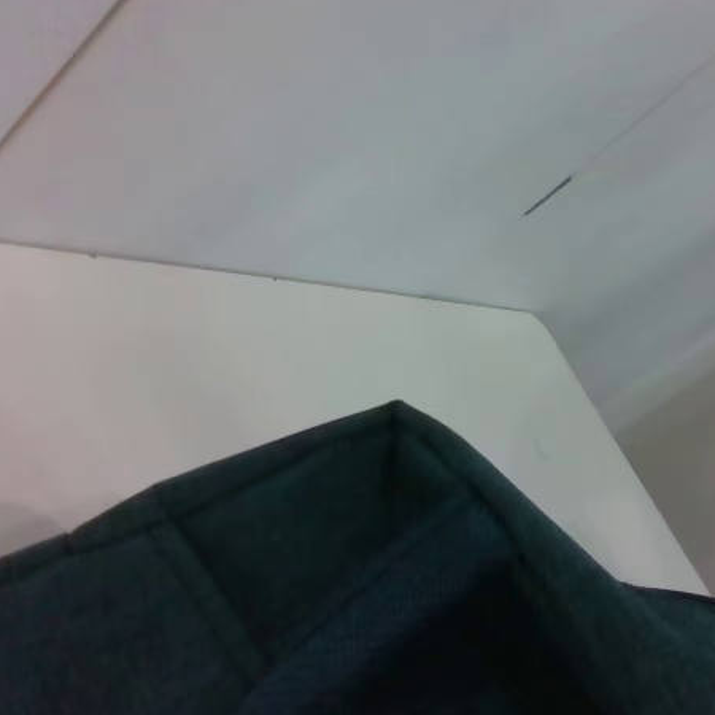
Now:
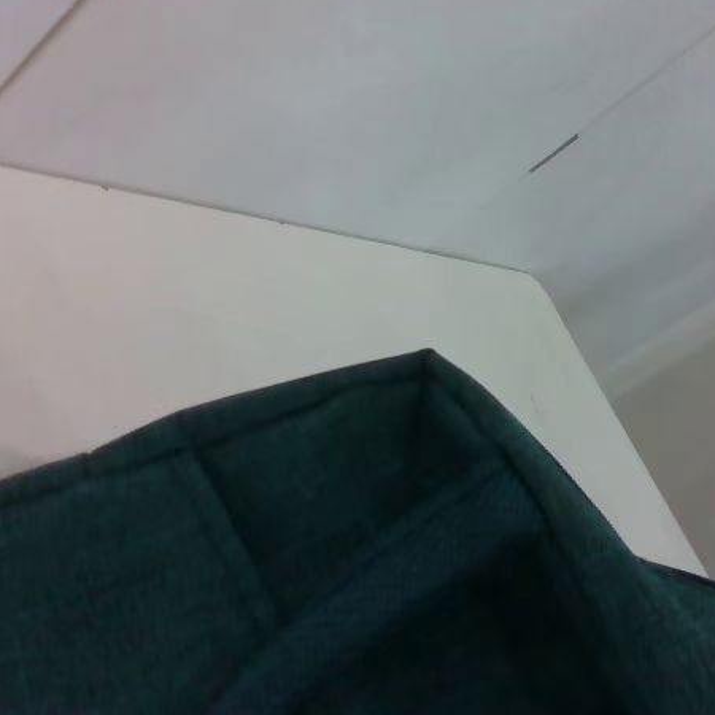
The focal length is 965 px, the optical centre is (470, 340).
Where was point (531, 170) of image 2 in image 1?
[525, 214]
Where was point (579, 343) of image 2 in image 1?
[584, 377]
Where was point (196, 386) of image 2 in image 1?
[188, 454]
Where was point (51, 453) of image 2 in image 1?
[38, 535]
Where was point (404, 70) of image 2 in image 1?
[390, 126]
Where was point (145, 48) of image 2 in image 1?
[125, 120]
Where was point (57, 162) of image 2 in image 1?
[43, 234]
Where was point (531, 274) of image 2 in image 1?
[531, 312]
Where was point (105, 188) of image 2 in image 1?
[93, 256]
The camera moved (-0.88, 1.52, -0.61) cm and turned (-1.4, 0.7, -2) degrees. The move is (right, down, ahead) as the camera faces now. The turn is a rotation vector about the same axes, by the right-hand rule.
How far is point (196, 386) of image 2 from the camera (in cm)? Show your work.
Same point in image 1: (188, 454)
Lens distortion: small
Without the rotation = (188, 454) rotated by (1.4, -0.7, 2) degrees = (172, 420)
Disparity in y = 420 - 386 = 34 px
Pixels from centre = 420 - 340 = 80 px
Depth = (focal length * move down - pixels from centre * move ahead) / disparity = (965 * 1.52 - 80 * (-0.61)) / 34 = (1466.8 - (-48.8)) / 34 = 1515.6 / 34 = 44.6 cm
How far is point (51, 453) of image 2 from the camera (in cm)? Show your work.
Same point in image 1: (38, 535)
Lens distortion: small
Without the rotation = (38, 535) rotated by (1.4, -0.7, 2) degrees = (20, 496)
Disparity in y = 496 - 453 = 43 px
Pixels from centre = 496 - 340 = 156 px
Depth = (focal length * move down - pixels from centre * move ahead) / disparity = (965 * 1.52 - 156 * (-0.61)) / 43 = (1466.8 - (-95.16)) / 43 = 1561.96 / 43 = 36.3 cm
